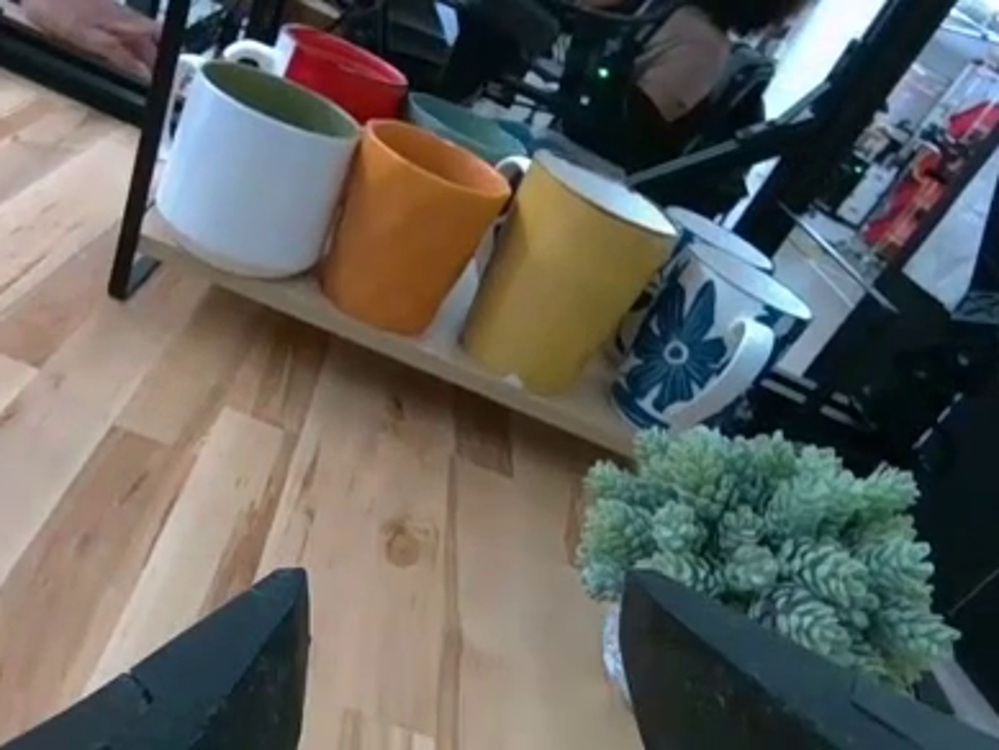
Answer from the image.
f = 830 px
the flowered mug near column 707, row 350 z-depth (millimetres) ... 482
longest side of the orange mug near column 427, row 196 (millimetres) ... 123
camera range to the red mug near column 312, row 57 (millimetres) ... 515
camera-nearest of the wooden board near column 576, row 409 and the orange mug near column 427, row 196 ... orange mug
the orange mug near column 427, row 196 real width (millimetres) ... 75
the white mug near column 260, row 145 width across (millimetres) ... 99
